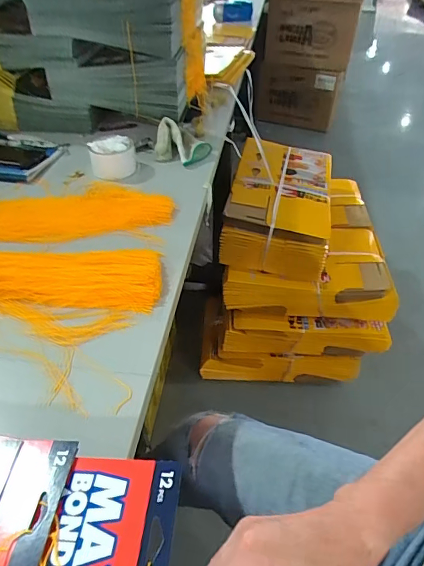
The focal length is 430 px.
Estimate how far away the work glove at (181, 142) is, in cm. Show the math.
Edges: (158, 125), (209, 154)
True size ≈ 11.7 cm
Size in the image = √((209 - 158)² + (154 - 125)²) = 59 px
Distance = focal length · true size / size in the image = 430 · 11.7 / 59 = 85.3 cm
